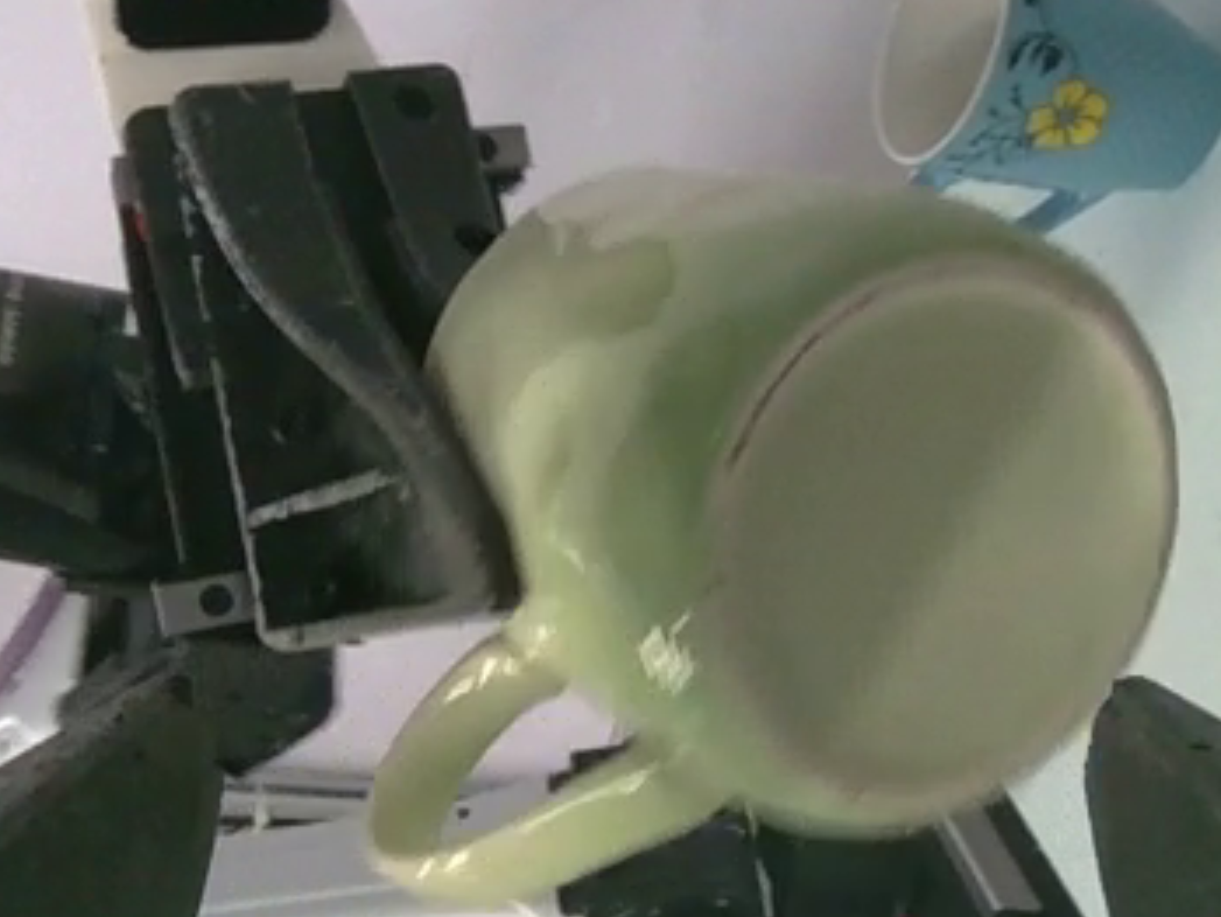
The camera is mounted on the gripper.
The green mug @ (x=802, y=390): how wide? about 0.081 meters
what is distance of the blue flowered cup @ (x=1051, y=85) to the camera about 0.478 meters
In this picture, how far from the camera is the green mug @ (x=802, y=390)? about 0.168 meters
